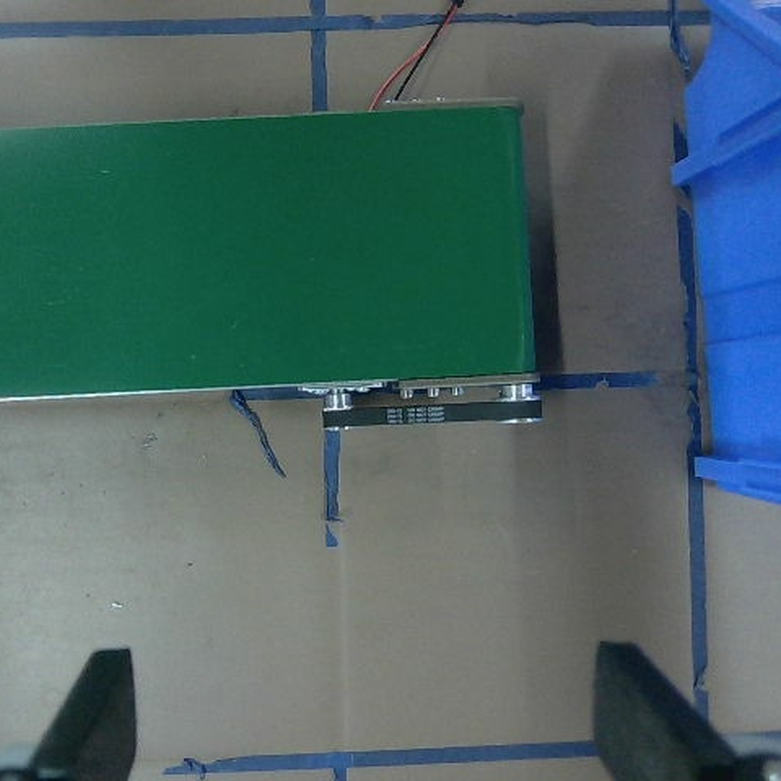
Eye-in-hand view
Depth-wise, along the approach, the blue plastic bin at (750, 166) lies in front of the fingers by 11in.
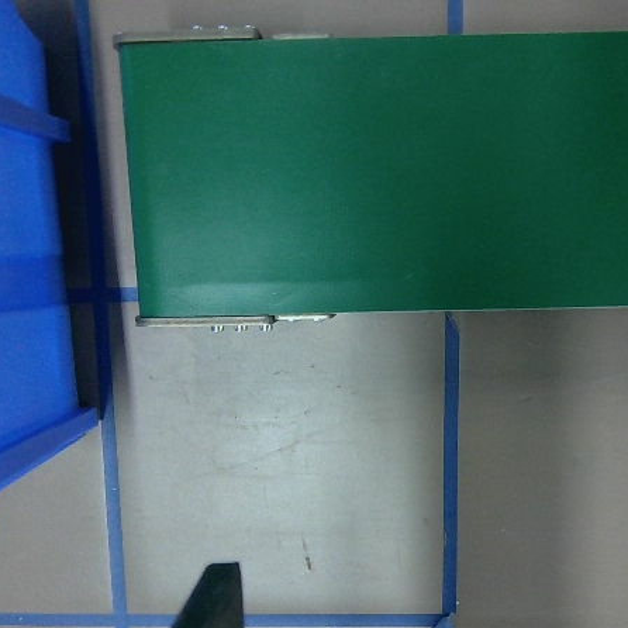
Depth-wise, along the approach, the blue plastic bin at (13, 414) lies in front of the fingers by 8in.
